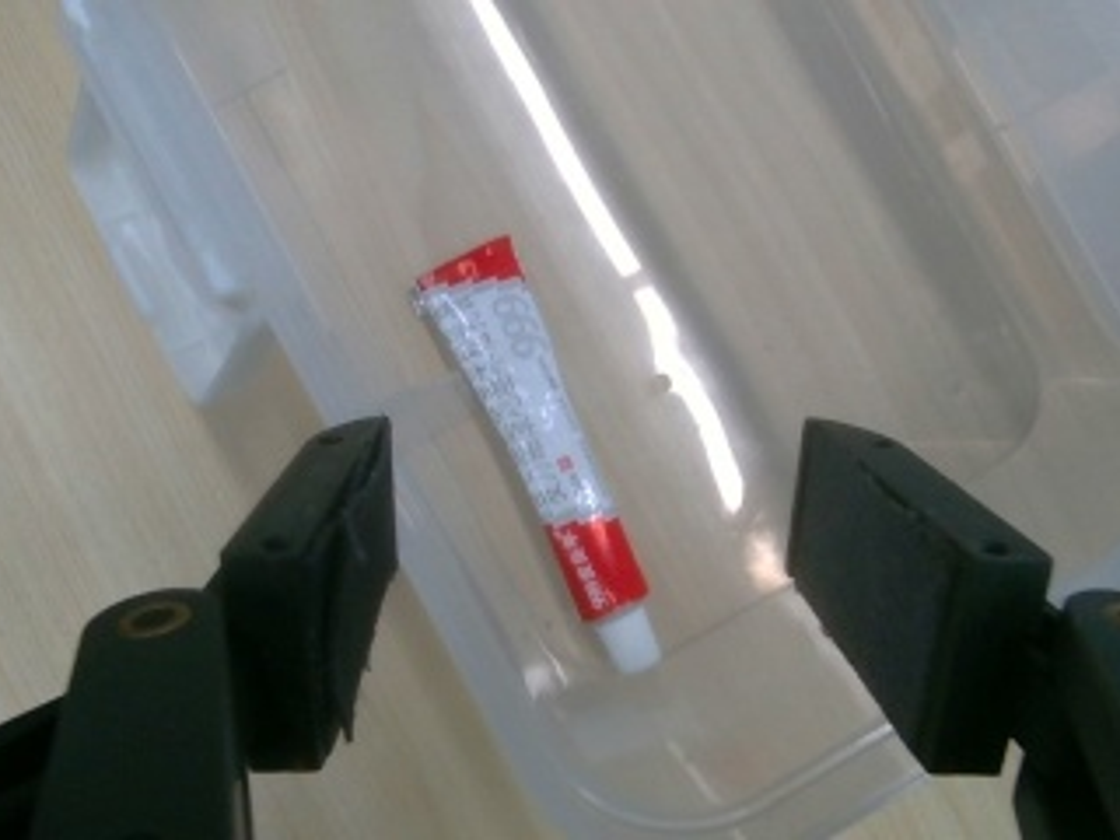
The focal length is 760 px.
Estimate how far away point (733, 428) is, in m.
0.230
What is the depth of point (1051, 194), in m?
0.235
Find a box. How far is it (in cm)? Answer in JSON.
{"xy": [883, 215], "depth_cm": 23.4}
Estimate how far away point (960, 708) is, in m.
0.072
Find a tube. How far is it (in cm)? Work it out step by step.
Pixel: (477, 299)
Edge pixels: (457, 255), (632, 671)
Size in pixels = √((632 − 457)² + (671 − 255)²) = 451 px
Actual size ≈ 12.8 cm
Depth = focal length × actual size ÷ size in pixels = 760 × 12.8 ÷ 451 = 21.6 cm
